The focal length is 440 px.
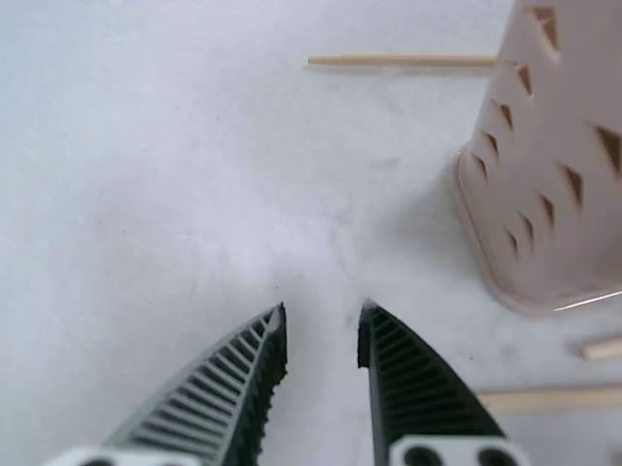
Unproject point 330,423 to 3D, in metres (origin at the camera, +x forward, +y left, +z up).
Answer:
(0.167, -0.011, -0.074)

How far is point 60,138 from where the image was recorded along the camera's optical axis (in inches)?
8.39

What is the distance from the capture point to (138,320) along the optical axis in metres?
0.185

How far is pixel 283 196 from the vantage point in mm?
192

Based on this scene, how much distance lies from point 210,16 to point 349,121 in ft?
0.300

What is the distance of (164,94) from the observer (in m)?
0.211

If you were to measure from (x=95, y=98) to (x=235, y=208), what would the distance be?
9.3cm

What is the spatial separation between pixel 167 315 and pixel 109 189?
0.217 feet

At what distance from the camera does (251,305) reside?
18.2 centimetres

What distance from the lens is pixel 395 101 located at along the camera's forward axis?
19.6 cm

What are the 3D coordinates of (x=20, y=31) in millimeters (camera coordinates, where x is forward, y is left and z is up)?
(234, 148, 104)

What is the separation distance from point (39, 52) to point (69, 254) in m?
0.112

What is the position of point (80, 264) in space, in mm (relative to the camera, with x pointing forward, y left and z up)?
(194, 96, -16)

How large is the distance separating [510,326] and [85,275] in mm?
176

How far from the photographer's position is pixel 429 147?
0.620 ft

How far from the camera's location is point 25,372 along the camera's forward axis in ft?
0.612

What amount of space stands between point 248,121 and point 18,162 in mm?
112

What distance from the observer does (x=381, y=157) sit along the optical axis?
0.626ft
